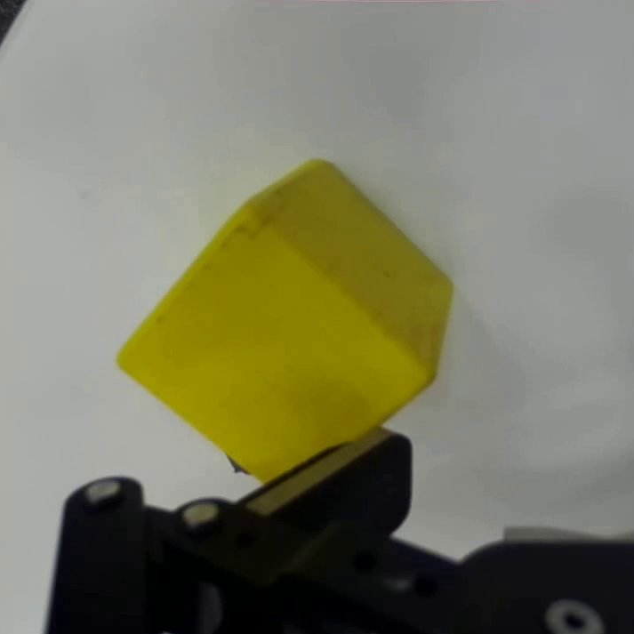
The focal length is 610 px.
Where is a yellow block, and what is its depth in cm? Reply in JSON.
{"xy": [277, 329], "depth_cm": 12.2}
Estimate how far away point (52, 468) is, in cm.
21.3
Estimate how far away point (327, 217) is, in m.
0.133
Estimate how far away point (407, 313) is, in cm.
13.2
